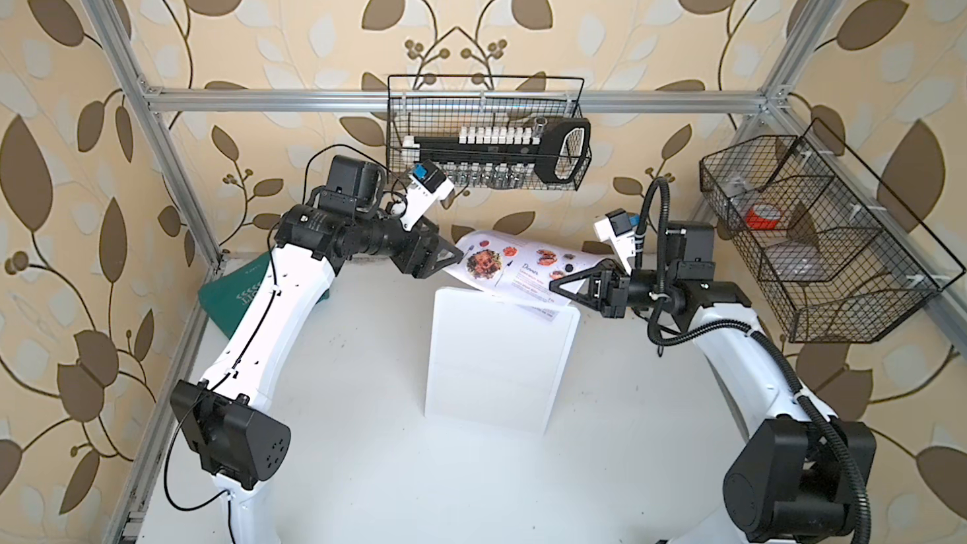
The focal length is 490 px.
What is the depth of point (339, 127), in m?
0.997
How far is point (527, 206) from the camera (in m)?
1.141
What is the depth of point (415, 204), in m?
0.657
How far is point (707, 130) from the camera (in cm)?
99.8
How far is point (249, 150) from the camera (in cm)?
104.1
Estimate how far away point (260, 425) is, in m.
0.483
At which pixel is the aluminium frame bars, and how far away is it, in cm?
(773, 100), 90.5 cm
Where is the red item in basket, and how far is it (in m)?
(759, 216), 0.822 m
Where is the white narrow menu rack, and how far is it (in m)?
(483, 345), 0.793 m
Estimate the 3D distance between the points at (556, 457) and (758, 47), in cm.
82.6
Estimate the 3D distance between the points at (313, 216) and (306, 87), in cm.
49.8
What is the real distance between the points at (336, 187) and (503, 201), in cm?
62.9
